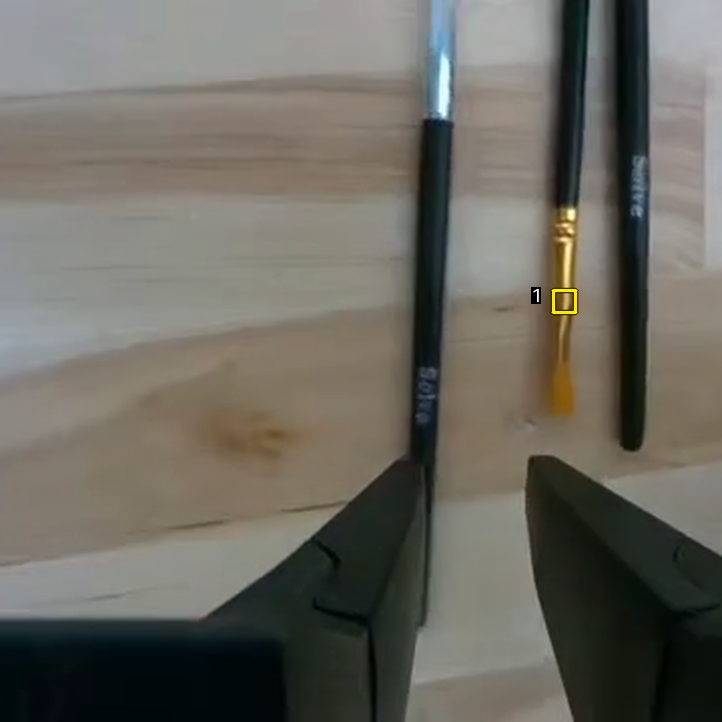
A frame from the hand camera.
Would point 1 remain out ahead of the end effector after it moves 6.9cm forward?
No

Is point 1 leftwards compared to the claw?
No

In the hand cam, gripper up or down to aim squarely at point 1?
up

